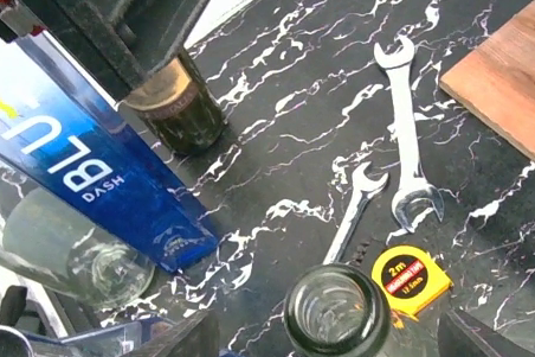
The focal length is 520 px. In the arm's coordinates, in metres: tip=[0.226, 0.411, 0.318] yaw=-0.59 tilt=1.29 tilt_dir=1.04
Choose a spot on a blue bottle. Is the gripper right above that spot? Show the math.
Blue bottle: at (4, 89)
Going straight down, the gripper lands at: (307, 312)
Offset right in the picture ≈ -0.174 m
Offset up in the picture ≈ 0.143 m
Picture right, in the arm's axes = (cos(yaw), sin(yaw)) = (cos(-0.59), sin(-0.59)) = (0.831, -0.556)
Picture up, in the arm's axes = (-sin(yaw), cos(yaw)) = (0.556, 0.831)
Move = offset right × picture right + offset up × picture up = -0.174 × (0.831, -0.556) + 0.143 × (0.556, 0.831) = (-0.065, 0.216) m
Target = tip + move = (0.226, 0.411) + (-0.065, 0.216) = (0.161, 0.627) m
Length of the move = √((-0.065)² + 0.216²) = 0.226 m
Lined up (within 0.02 m)? 0.226 ≥ 0.02, so no
